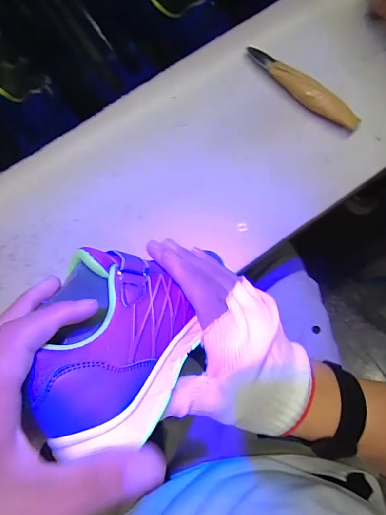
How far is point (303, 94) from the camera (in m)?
0.419
